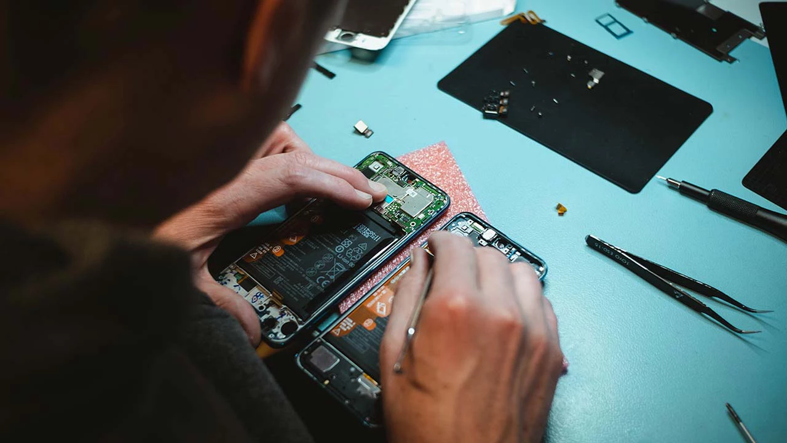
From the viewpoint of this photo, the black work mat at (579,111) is 22.1 in away.
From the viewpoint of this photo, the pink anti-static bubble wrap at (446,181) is 20.5 in away.
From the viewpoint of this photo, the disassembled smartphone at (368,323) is 17.4 in away.
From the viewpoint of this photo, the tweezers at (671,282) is 18.9 in away.
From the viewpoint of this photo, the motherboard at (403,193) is 19.7 in away.
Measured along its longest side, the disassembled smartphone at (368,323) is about 5.4 in.
